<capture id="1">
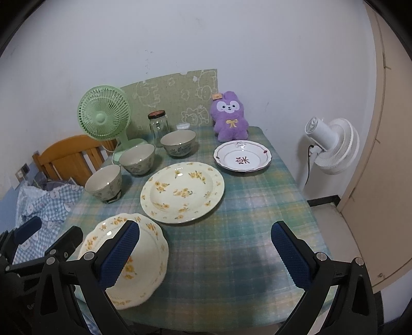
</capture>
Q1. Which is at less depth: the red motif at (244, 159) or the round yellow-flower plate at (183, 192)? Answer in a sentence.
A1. In the depth comparison of the red motif at (244, 159) and the round yellow-flower plate at (183, 192), the closer one is the round yellow-flower plate.

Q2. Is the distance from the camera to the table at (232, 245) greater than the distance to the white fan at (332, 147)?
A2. no

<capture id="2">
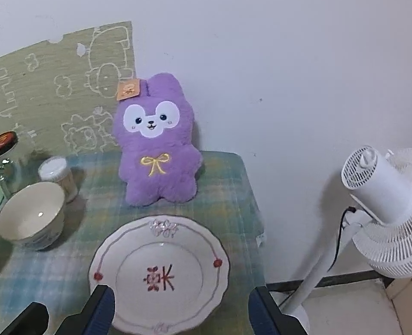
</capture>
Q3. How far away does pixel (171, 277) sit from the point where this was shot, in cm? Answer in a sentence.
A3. Looking through the camera, pixel (171, 277) is about 31.3 cm away.

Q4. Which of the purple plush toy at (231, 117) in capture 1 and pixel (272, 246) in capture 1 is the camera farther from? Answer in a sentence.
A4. Of the purple plush toy at (231, 117) in capture 1 and pixel (272, 246) in capture 1, the one with the larger depth is the purple plush toy at (231, 117) in capture 1.

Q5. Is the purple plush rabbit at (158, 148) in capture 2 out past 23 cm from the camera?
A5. yes

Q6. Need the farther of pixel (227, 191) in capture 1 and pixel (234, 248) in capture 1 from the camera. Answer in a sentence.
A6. Comparing how far pixel (227, 191) in capture 1 and pixel (234, 248) in capture 1 are from the camera, the farther is pixel (227, 191) in capture 1.

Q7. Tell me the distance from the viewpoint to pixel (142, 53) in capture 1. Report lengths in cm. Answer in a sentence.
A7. In camera coordinates, pixel (142, 53) in capture 1 has a depth of 48.4 cm.

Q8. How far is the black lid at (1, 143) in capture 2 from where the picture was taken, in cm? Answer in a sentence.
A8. In camera coordinates, the black lid at (1, 143) in capture 2 has a depth of 36.2 cm.

